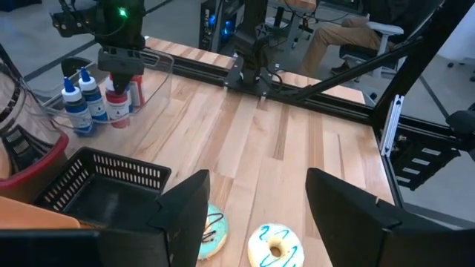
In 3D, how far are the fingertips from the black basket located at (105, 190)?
38 centimeters
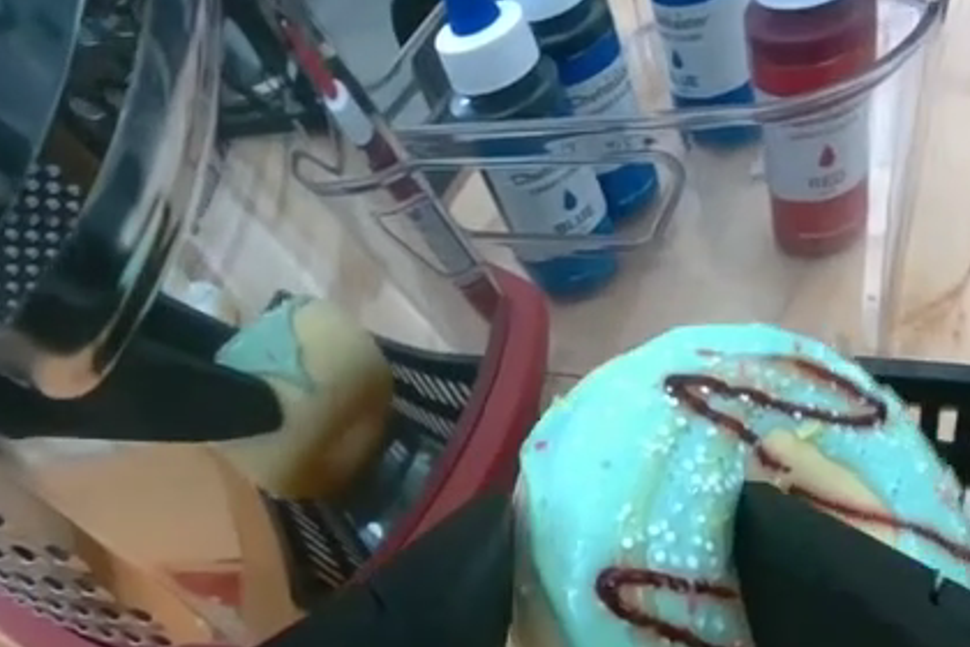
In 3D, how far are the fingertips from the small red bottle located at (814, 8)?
15 centimeters
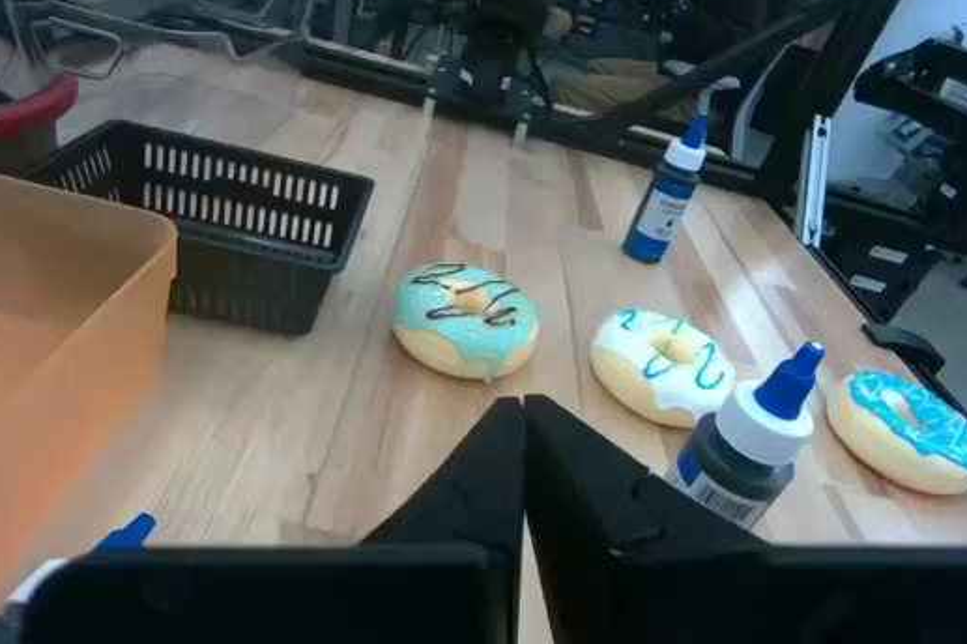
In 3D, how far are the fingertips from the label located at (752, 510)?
14 centimeters
